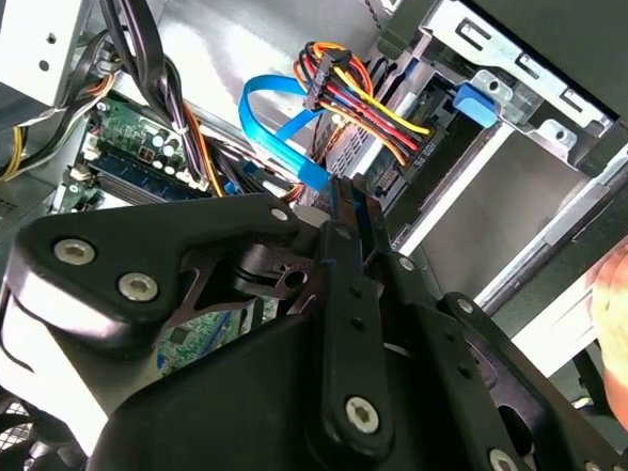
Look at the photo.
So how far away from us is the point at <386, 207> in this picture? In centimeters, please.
approximately 18.7 cm
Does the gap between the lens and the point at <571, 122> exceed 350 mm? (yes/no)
no
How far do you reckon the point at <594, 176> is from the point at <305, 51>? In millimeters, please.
approximately 124 mm
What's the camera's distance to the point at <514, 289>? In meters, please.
approximately 0.187 m
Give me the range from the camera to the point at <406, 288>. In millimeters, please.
approximately 114 mm
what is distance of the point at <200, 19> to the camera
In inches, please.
approximately 11.2 in
